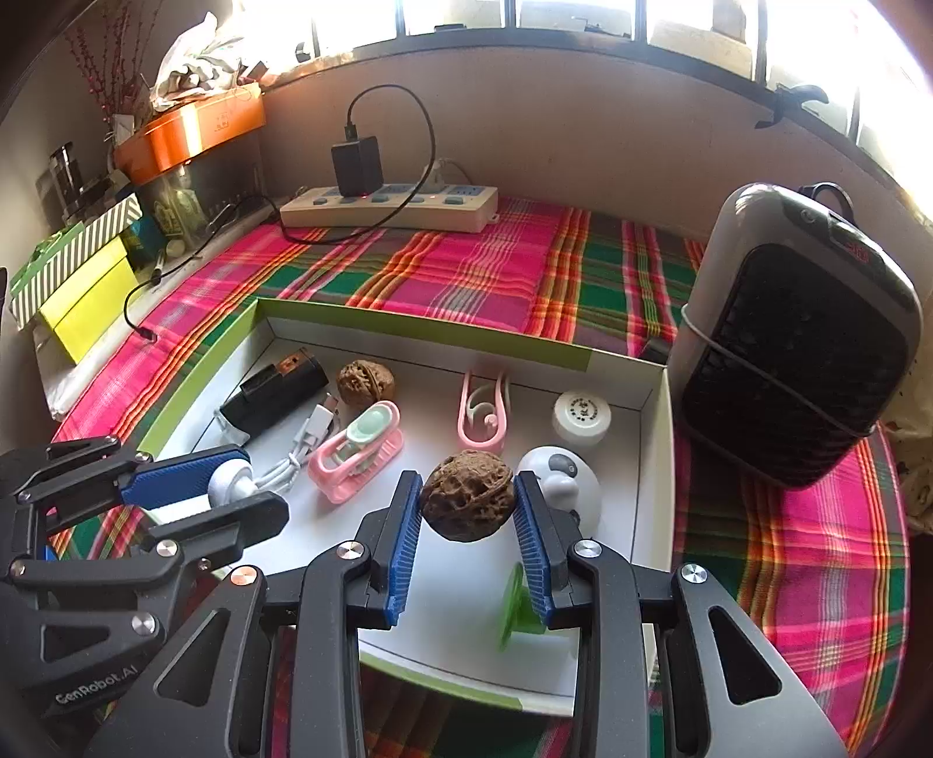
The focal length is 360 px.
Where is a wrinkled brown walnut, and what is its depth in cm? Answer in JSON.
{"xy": [468, 494], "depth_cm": 10.3}
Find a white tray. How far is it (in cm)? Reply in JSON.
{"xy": [653, 444], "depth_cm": 14.2}
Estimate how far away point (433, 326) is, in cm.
17.4
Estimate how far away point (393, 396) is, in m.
0.176
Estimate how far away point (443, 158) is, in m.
0.338
